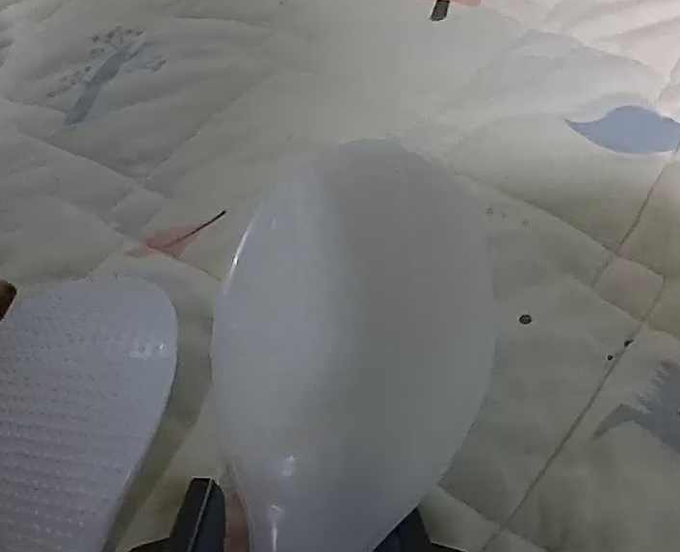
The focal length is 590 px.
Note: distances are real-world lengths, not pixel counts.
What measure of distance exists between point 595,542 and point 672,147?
12.0 centimetres

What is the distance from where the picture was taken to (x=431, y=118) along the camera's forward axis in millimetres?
180

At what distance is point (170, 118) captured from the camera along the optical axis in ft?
0.651

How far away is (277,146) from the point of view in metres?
0.183

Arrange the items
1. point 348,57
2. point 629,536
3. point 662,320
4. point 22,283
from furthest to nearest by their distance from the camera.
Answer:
point 348,57, point 22,283, point 662,320, point 629,536

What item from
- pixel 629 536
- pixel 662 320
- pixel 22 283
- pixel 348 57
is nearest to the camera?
pixel 629 536

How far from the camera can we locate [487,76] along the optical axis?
186mm

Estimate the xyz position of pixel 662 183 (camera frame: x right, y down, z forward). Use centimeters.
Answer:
(9.5, -2.9, 15.5)

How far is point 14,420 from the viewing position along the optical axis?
13.0cm

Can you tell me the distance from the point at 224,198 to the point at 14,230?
7.9cm

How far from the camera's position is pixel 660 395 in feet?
0.409

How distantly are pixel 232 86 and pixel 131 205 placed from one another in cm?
5.7

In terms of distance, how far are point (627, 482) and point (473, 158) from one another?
0.325ft

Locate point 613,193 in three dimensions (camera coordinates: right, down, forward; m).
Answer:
(0.078, -0.025, 0.156)

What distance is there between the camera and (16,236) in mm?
183

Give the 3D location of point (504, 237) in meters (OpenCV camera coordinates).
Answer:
(0.044, -0.011, 0.154)

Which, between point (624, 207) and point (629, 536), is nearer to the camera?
point (629, 536)

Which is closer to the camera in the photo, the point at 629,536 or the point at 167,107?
the point at 629,536

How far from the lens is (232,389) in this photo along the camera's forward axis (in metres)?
0.130

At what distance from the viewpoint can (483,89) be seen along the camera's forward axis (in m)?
0.184

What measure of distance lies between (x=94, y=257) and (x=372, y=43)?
0.395 ft

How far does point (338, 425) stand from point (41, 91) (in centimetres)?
19.8

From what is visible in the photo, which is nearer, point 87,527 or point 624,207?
point 87,527
